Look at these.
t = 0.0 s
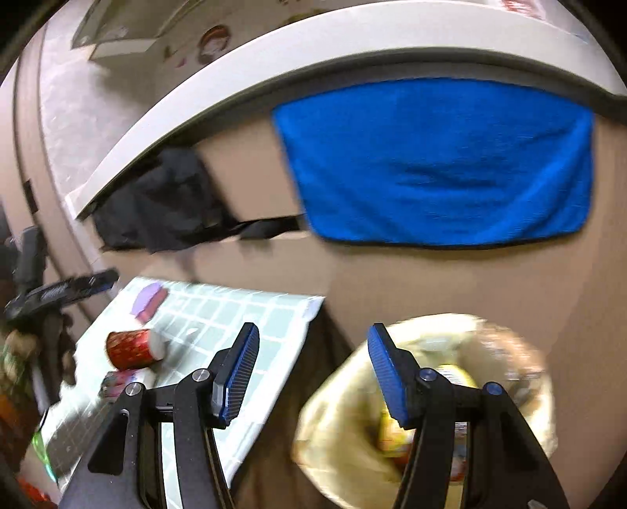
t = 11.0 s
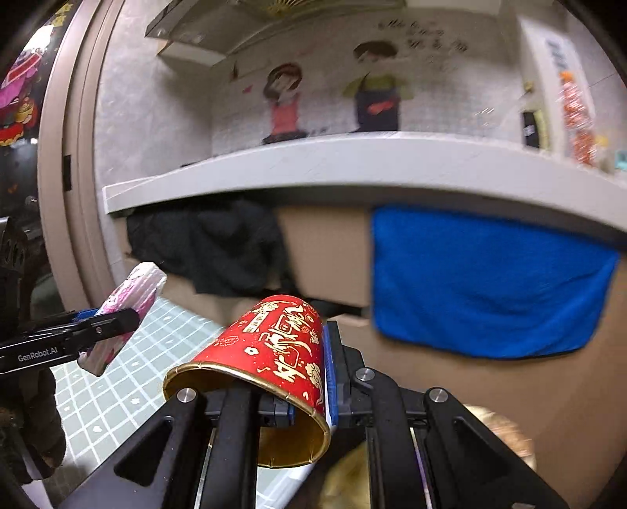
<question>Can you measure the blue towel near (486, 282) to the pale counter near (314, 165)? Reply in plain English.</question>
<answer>I'd say 9.2 inches.</answer>
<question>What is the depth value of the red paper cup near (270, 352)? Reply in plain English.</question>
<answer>I'd estimate 3.3 inches.</answer>
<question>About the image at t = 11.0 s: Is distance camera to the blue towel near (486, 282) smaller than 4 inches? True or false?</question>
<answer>False.</answer>
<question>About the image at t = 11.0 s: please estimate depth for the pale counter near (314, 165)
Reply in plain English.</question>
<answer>It's about 10.0 inches away.</answer>
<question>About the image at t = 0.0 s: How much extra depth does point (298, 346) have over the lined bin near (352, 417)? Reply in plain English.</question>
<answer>3.4 inches more distance.</answer>
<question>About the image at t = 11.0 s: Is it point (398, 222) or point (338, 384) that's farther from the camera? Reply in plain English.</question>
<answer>That's point (398, 222).</answer>
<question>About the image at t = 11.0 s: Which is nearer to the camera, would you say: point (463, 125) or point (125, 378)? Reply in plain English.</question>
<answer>Point (125, 378) is closest.</answer>
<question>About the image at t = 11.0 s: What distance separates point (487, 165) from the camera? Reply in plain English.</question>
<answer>It's roughly 6.7 inches from the lens.</answer>
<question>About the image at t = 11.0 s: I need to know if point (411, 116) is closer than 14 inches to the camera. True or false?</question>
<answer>False.</answer>
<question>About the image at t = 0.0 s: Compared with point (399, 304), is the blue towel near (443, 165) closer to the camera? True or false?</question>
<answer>True.</answer>
